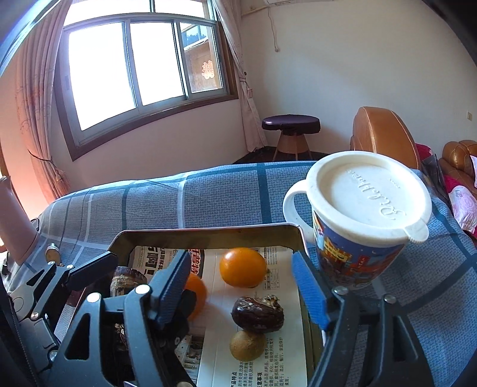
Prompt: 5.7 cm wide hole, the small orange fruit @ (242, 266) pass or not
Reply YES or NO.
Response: YES

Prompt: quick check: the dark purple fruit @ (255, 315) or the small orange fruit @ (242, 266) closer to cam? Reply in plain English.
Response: The dark purple fruit is closest.

